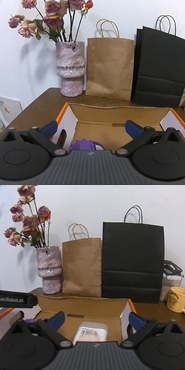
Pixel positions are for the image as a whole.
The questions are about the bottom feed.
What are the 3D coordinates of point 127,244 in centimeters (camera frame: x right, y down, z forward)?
(13.8, -13.4, 38.8)

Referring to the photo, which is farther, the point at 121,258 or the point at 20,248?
the point at 20,248

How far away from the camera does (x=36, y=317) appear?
0.314m

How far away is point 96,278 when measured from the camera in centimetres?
48.6

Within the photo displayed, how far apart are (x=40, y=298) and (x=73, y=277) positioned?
0.218 metres

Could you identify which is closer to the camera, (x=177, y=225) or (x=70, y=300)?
(x=70, y=300)

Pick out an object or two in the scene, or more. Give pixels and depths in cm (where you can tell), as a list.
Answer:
- white charger [91, 332]: 19.9 cm
- purple cap [29, 320]
- yellow bear mug [179, 299]: 29.1 cm

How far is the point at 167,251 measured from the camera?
17.36 inches

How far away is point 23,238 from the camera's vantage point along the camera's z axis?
0.444 metres

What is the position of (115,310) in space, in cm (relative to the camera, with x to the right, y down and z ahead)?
(7.0, 10.0, 30.6)

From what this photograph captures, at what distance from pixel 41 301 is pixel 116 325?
0.270 metres

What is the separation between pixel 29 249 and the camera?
2.103 ft

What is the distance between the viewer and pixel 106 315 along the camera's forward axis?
315 mm

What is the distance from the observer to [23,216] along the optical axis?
1.457 feet

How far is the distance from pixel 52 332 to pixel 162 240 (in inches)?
17.90

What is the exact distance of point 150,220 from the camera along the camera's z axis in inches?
16.83

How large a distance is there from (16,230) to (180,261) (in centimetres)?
115.1

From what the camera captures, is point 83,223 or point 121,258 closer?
point 121,258
